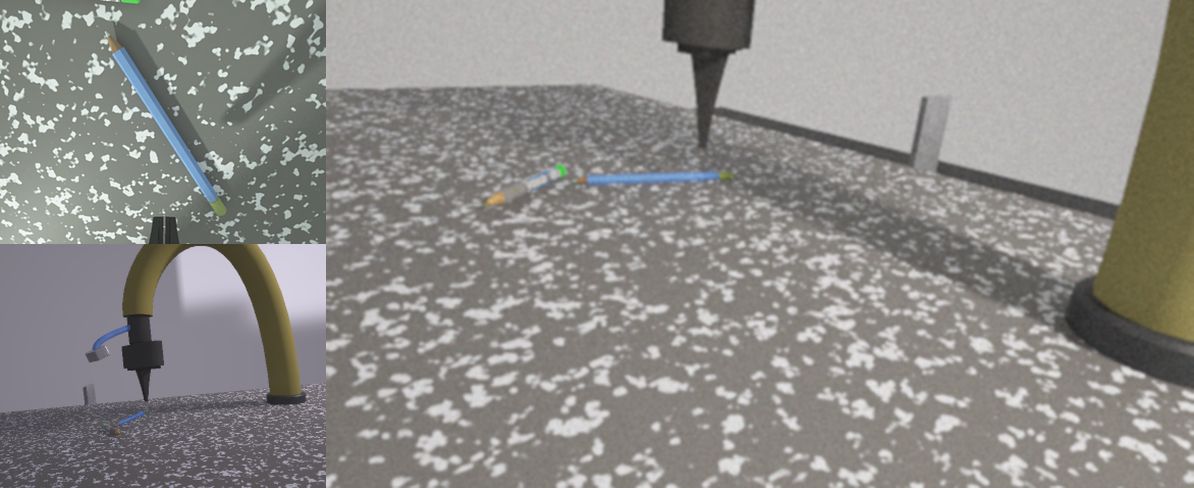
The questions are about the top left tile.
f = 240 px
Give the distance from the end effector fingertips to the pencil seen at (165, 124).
Roughly 2 in.
